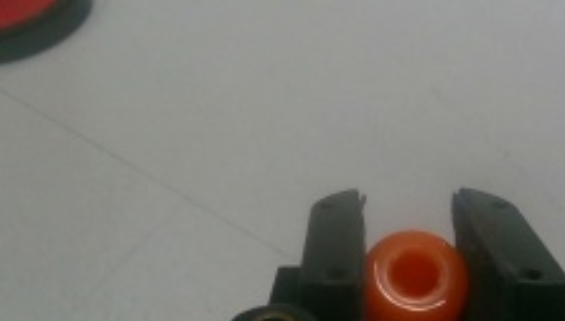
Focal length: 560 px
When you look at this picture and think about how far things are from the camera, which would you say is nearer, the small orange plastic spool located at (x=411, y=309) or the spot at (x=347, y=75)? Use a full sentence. Of the spot at (x=347, y=75) and the small orange plastic spool located at (x=411, y=309), the one nearer the lens is the small orange plastic spool located at (x=411, y=309).
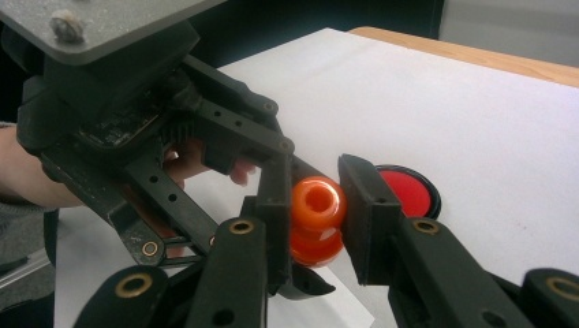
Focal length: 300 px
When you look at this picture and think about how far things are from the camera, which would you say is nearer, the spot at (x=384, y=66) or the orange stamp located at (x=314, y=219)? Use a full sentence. Of the orange stamp located at (x=314, y=219) and the spot at (x=384, y=66), the one nearer the lens is the orange stamp located at (x=314, y=219).
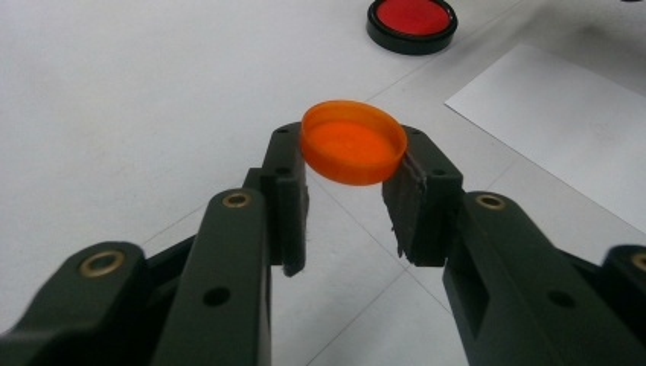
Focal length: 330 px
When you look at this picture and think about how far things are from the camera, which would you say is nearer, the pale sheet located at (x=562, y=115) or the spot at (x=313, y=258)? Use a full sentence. Of the spot at (x=313, y=258) and the pale sheet located at (x=562, y=115), the one nearer the lens is the spot at (x=313, y=258).
